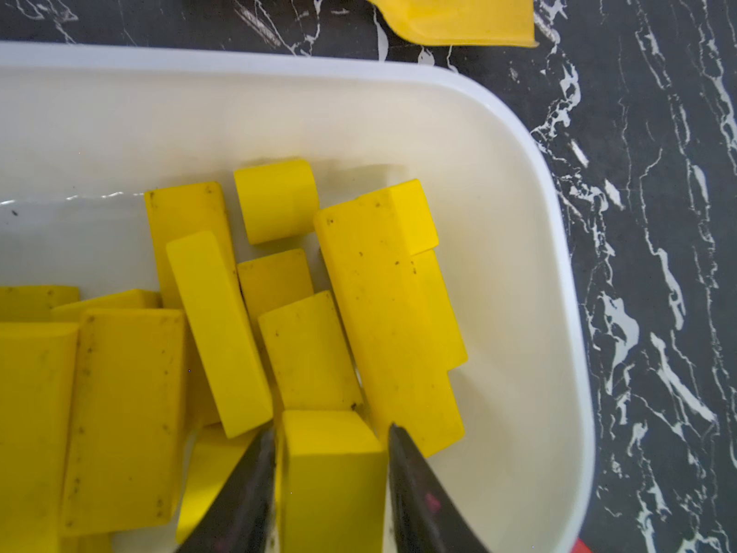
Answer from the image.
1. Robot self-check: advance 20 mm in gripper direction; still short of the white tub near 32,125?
Yes.
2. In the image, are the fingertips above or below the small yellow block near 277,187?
Below.
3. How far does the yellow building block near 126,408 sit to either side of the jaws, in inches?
Left: 2.4 in.
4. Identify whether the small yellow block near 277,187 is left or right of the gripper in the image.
Left.
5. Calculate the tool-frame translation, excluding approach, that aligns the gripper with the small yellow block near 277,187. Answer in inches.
Left: 0.9 in, up: 2.4 in.
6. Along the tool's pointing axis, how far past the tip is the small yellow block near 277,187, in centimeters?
Around 5.8 cm.
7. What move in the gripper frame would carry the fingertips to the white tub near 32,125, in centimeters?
Left: 8.9 cm, up: 8.2 cm, forward: 3.7 cm.
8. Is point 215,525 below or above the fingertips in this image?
Below.
